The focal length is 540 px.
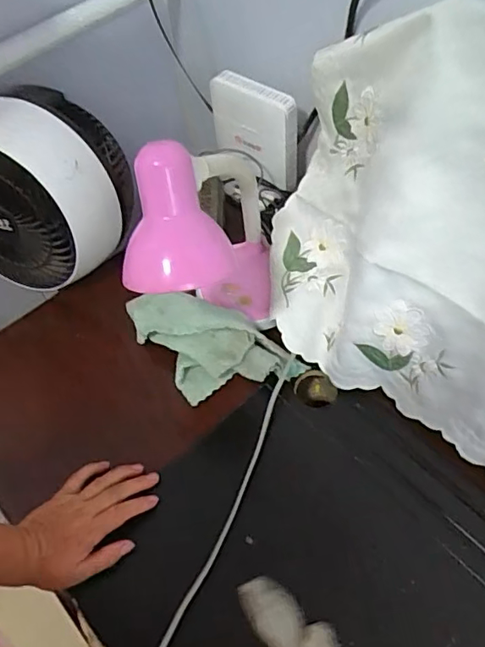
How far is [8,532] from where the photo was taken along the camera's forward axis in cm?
53.7

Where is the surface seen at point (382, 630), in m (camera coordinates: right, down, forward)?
(0.143, 0.314, 0.544)

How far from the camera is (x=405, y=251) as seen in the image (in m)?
0.56

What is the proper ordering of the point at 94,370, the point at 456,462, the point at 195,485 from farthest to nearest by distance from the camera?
the point at 195,485
the point at 94,370
the point at 456,462

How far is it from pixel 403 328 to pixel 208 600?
37.9cm

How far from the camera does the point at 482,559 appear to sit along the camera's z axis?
0.55m

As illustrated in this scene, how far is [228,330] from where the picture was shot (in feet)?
2.17

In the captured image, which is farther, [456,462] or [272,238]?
[272,238]

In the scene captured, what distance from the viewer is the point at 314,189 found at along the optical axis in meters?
0.69

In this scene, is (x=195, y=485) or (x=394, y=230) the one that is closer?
(x=394, y=230)

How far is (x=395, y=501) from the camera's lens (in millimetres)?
597

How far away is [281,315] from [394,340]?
0.14m

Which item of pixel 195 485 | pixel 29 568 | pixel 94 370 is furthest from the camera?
pixel 195 485

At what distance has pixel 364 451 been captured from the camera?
62.3 centimetres

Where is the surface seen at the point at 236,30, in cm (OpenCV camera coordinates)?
(-1.1, -55.1, 104.4)

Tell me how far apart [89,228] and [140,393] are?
23.7cm

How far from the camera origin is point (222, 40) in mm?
1088

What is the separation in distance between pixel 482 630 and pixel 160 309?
48.4cm

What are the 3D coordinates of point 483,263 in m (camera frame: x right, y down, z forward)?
(0.231, -0.057, 0.519)

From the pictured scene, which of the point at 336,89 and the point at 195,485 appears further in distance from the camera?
the point at 195,485

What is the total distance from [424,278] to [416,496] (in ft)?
0.79

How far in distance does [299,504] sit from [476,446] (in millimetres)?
206

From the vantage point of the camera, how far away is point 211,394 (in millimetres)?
659
